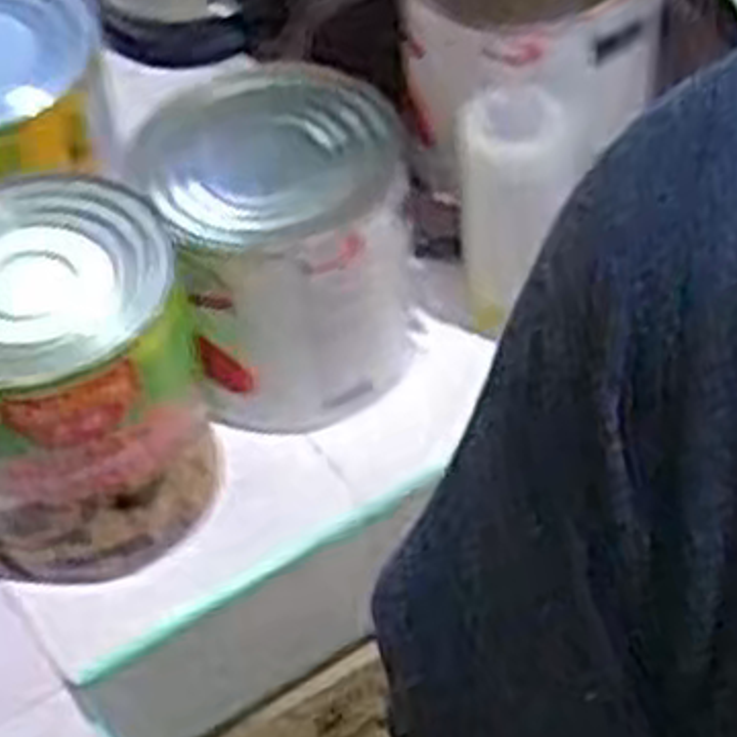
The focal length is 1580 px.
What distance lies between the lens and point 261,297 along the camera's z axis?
87.4cm

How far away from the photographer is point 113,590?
2.905 feet

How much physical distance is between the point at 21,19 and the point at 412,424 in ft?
1.117

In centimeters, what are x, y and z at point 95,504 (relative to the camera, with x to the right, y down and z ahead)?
(-14.8, 7.4, 84.4)

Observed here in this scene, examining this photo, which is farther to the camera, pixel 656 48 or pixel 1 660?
pixel 656 48

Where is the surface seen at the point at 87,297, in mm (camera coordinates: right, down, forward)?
(-149, -38, 831)

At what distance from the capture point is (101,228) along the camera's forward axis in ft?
2.773

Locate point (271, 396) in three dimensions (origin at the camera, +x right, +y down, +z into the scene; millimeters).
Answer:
(-57, 16, 922)

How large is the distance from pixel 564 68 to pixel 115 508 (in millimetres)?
375

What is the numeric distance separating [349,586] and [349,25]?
445mm

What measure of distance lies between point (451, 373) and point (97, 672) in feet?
0.925

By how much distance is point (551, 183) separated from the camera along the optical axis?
0.857 metres

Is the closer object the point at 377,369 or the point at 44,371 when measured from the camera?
the point at 44,371

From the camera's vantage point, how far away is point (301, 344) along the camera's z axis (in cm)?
90.3

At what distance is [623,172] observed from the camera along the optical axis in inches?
12.69

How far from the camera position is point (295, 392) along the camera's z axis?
925 millimetres

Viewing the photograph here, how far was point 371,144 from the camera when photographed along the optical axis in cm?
88.0

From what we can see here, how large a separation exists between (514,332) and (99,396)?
0.459 m

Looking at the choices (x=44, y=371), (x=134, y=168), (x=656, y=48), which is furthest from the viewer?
(x=656, y=48)

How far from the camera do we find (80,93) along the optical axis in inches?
36.43

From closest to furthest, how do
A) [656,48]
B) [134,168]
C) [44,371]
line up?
1. [44,371]
2. [134,168]
3. [656,48]

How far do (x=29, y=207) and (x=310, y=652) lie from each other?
0.327m

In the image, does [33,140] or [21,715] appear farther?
[33,140]
